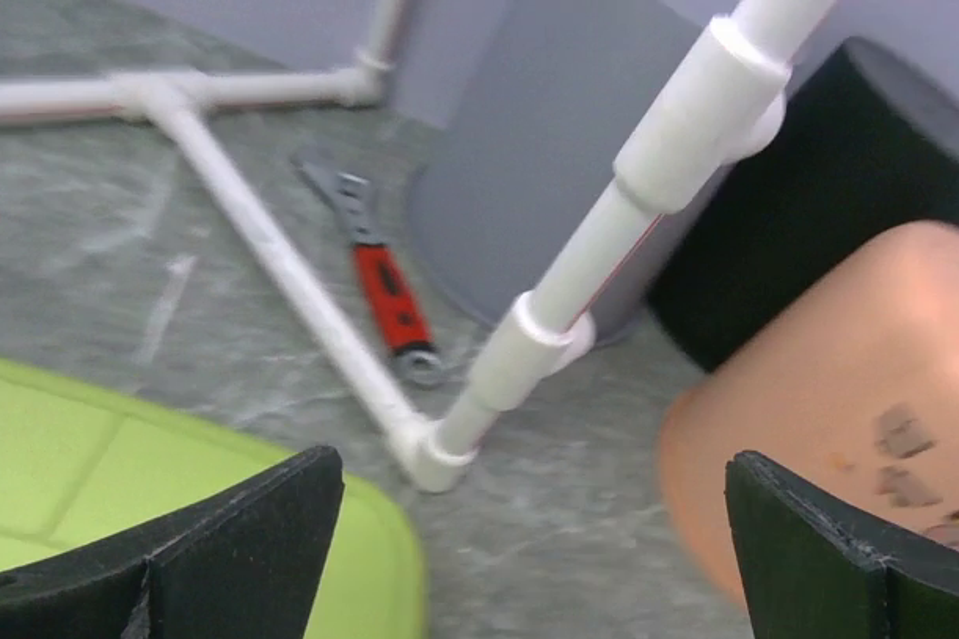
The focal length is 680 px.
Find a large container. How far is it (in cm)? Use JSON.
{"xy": [882, 157], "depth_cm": 51.2}
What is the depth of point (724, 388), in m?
0.51
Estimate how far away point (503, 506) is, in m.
0.47
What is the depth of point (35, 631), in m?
0.06
